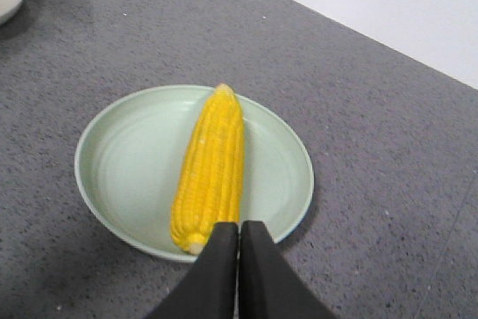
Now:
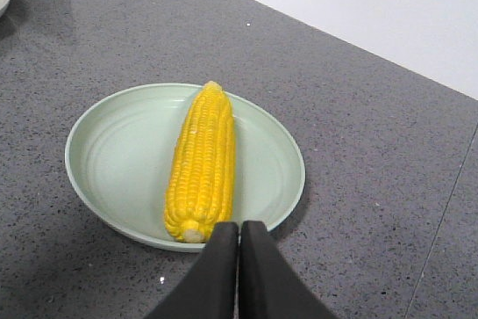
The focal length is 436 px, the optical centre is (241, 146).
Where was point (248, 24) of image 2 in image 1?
[264, 16]
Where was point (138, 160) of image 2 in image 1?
[147, 165]
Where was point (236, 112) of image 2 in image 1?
[246, 116]
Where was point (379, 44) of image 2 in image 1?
[398, 37]
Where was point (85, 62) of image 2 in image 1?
[98, 60]
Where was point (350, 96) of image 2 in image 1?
[365, 95]
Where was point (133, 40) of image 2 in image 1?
[146, 36]
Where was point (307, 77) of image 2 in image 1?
[321, 75]
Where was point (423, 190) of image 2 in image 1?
[435, 198]
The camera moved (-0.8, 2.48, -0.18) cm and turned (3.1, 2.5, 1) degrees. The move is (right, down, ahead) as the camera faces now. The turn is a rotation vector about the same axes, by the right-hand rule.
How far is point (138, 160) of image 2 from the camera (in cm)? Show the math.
In image 1: (147, 165)
Lens distortion: small
Corrected for the turn = (147, 165) rotated by (-3.1, -2.5, -1) degrees = (127, 191)
Shift in y = 191 - 160 = 31 px
Pixels from centre = 191 - 146 = 45 px
Depth = (focal length * move down - pixels from centre * move ahead) / shift = (436 * 2.48 - 45 * (-0.18)) / 31 = (1081.28 - (-8.1)) / 31 = 1089.38 / 31 = 35.1 cm
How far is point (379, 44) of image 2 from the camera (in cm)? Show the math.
In image 1: (398, 37)
Lens distortion: small
Corrected for the turn = (398, 37) rotated by (-3.1, -2.5, -1) degrees = (373, 61)
Shift in y = 61 - 44 = 17 px
Pixels from centre = 61 - 146 = -85 px
Depth = (focal length * move down - pixels from centre * move ahead) / shift = (436 * 2.48 - (-85) * (-0.18)) / 17 = (1081.28 - 15.3) / 17 = 1065.98 / 17 = 62.7 cm
